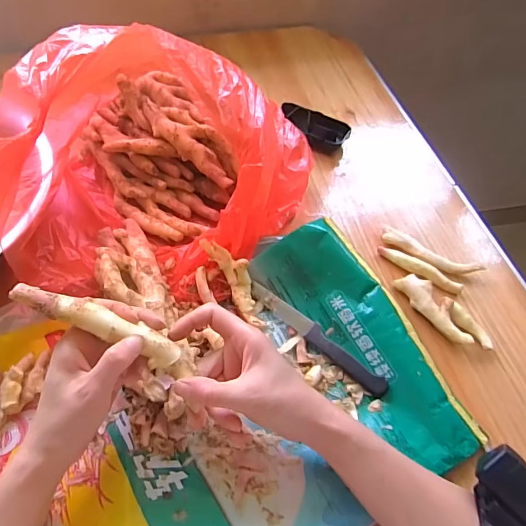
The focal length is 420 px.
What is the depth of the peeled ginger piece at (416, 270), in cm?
49.2
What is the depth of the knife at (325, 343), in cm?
43.9
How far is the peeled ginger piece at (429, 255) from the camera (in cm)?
50.4
